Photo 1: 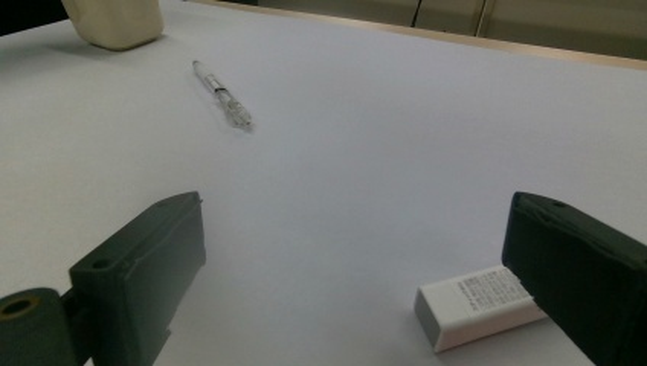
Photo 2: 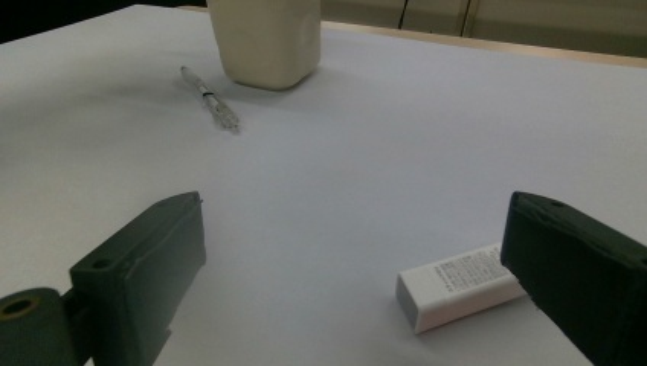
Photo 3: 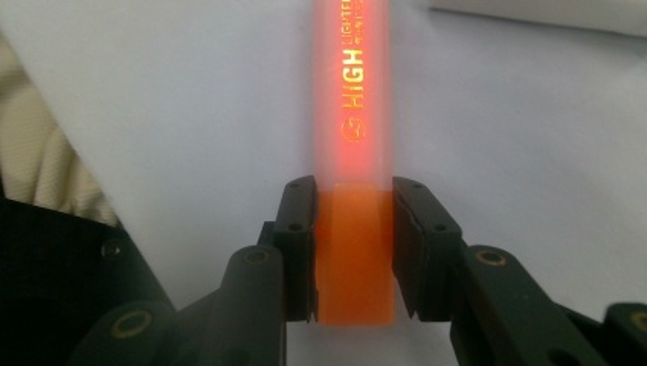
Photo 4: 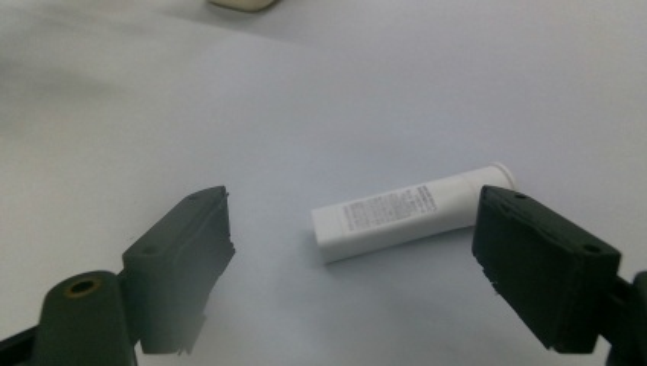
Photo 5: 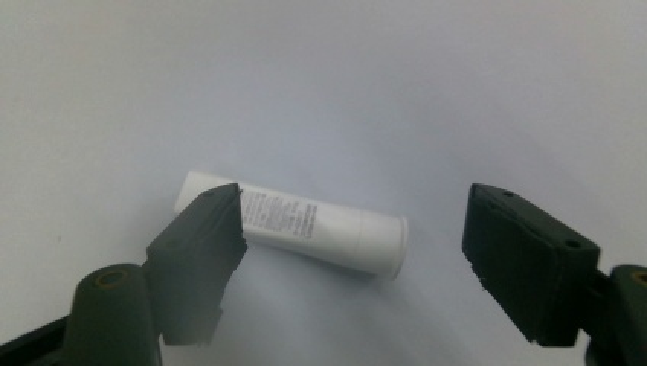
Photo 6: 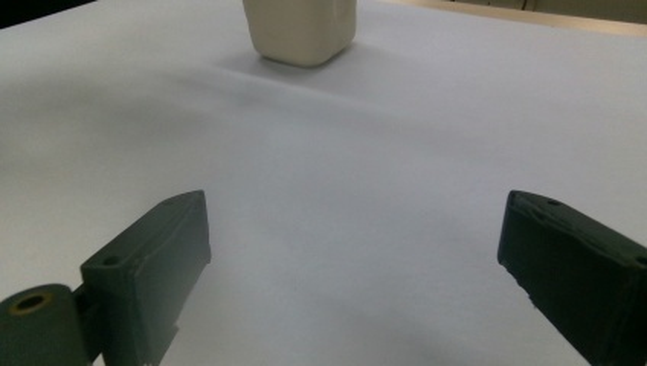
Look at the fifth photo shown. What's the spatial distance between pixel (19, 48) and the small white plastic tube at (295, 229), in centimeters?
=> about 16.0 centimeters
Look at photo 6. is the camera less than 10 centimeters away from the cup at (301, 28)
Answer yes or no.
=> no
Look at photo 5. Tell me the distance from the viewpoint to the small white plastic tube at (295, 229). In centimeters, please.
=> about 12.5 centimeters
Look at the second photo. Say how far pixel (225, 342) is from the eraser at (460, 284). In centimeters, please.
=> about 9.8 centimeters
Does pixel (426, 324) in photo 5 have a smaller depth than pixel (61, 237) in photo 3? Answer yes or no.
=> yes
